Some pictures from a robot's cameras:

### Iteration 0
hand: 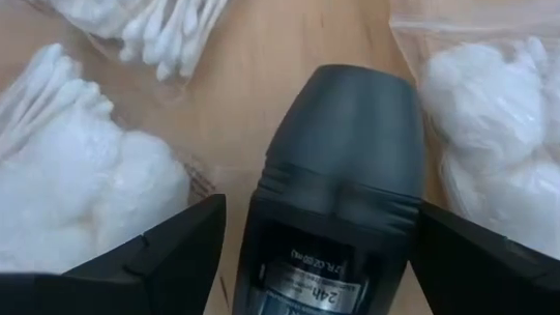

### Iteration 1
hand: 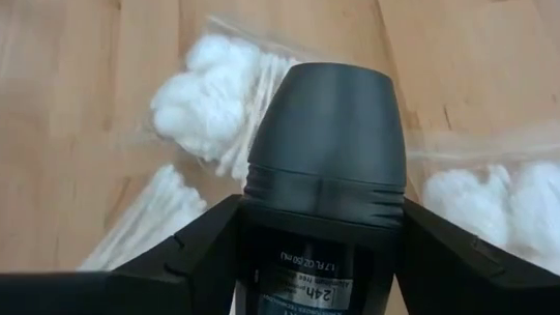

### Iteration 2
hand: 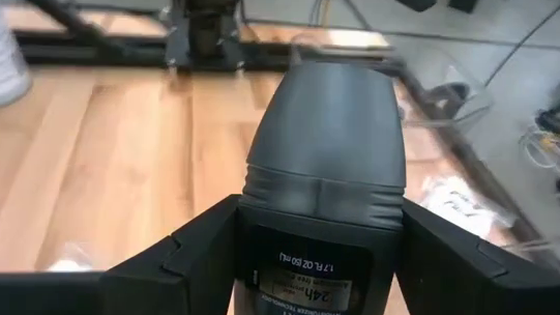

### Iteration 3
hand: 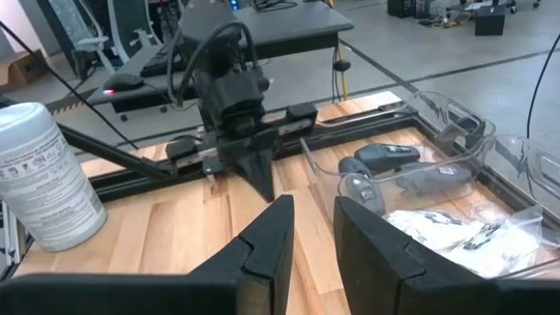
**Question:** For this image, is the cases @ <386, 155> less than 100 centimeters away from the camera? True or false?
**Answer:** True.

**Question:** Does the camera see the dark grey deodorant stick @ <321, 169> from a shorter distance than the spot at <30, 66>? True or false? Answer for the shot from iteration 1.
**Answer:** True.

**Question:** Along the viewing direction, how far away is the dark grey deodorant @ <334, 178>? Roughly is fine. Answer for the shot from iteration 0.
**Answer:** 8 centimeters.

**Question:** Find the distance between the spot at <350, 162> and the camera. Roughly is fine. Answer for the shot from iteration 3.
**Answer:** 54 centimeters.

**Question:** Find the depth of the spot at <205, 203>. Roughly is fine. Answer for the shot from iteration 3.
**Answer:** 58 centimeters.

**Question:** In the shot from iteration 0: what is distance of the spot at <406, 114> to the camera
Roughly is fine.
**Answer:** 9 centimeters.

